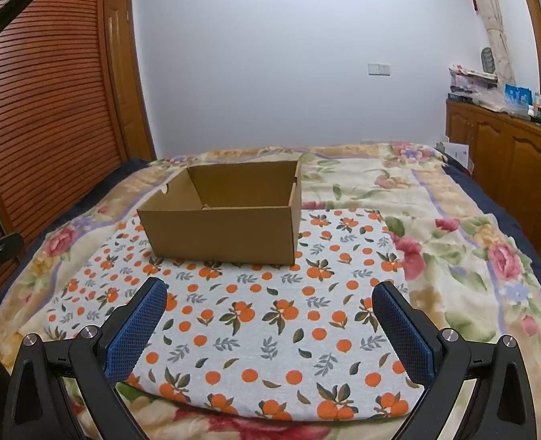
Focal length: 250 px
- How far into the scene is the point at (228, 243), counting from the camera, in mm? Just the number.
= 448
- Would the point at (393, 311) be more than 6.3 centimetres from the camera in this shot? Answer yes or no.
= Yes
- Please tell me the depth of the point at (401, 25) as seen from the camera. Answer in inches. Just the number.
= 48.5
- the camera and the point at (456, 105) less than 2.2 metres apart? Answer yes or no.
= Yes
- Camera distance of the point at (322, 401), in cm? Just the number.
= 23.2
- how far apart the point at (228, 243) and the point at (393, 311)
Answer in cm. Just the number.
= 37.8
